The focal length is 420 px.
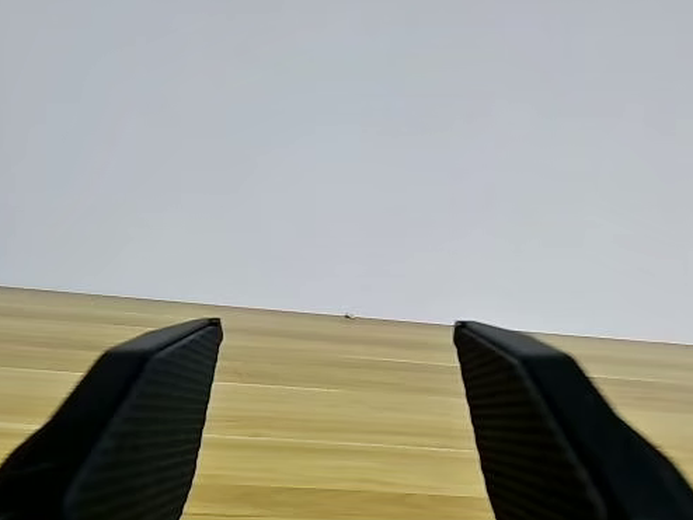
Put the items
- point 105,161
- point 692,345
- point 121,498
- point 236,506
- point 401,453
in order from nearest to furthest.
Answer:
point 121,498
point 236,506
point 401,453
point 105,161
point 692,345

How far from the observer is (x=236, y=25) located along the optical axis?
74.0 centimetres

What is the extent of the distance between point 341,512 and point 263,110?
669mm

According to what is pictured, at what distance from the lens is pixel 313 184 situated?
2.663 feet

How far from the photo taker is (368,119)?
0.796 metres

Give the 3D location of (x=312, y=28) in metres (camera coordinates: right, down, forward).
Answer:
(-0.060, -0.395, 0.754)

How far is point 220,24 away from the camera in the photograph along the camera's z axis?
29.01 inches

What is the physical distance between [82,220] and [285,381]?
21.21 inches

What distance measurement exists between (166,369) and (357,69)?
78.9cm

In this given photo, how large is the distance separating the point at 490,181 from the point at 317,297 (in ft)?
1.327

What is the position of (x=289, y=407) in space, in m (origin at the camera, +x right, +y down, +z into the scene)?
(-0.064, 0.167, 0.467)

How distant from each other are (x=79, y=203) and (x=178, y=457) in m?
0.850

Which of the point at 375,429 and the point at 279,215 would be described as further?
the point at 279,215

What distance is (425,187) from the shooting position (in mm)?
835

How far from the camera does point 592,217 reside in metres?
0.883

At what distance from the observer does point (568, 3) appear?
788 millimetres

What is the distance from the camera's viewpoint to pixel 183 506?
0.078 meters

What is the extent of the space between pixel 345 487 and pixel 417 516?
0.197 feet

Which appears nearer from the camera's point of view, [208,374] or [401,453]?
[208,374]

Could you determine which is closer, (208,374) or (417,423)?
(208,374)

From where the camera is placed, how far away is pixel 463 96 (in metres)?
0.805

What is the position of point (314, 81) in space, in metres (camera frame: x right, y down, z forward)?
(-0.057, -0.314, 0.773)

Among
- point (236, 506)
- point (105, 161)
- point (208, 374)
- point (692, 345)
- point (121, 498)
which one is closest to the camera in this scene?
point (121, 498)
